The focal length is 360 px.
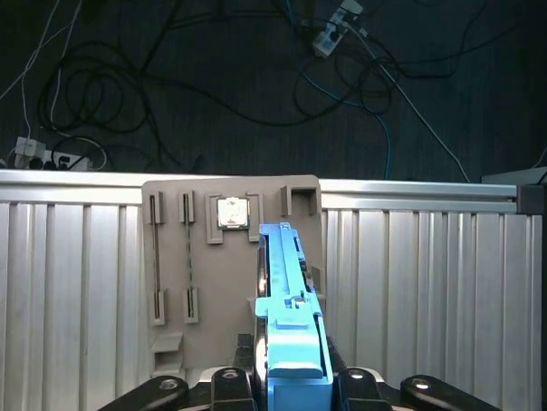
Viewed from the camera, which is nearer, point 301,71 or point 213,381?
point 213,381

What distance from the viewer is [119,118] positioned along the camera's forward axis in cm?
119.8

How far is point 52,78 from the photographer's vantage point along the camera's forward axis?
46.55 inches

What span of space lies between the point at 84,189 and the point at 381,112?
1.12 metres

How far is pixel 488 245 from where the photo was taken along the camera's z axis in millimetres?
462

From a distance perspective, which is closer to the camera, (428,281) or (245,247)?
(245,247)

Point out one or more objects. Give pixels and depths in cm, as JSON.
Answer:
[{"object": "slatted table", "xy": [61, 288], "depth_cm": 39.7}, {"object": "beige holder", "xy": [174, 261], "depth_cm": 40.6}]

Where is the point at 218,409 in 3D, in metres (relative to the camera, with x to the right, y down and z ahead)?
(-0.014, 0.053, 0.091)

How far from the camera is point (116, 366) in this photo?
40.1cm

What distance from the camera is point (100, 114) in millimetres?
1193

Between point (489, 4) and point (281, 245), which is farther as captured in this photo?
point (489, 4)

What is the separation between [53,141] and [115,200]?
961 mm

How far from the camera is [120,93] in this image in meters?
1.20

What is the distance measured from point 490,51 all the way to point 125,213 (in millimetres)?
1473

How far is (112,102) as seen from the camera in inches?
47.20

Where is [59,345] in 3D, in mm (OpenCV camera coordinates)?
(-242, 157, 394)

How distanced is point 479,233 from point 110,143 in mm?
1120

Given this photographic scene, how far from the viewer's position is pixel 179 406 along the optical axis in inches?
3.92
